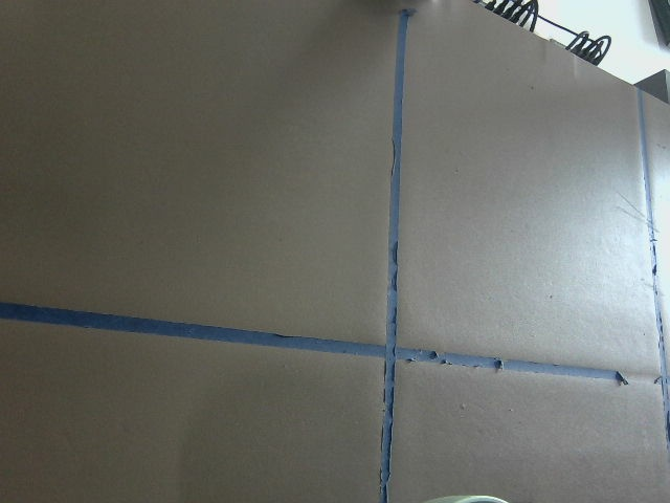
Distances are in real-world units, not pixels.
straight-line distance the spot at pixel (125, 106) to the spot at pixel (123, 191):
6.3 cm.
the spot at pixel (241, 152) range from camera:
38.3 cm.
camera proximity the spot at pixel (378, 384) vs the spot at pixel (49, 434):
The spot at pixel (49, 434).
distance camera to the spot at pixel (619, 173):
62.1 cm.
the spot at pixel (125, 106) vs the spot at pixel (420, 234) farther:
The spot at pixel (420, 234).
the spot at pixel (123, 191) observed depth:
33.6 cm.
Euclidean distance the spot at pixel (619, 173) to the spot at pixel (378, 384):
44.7 cm.
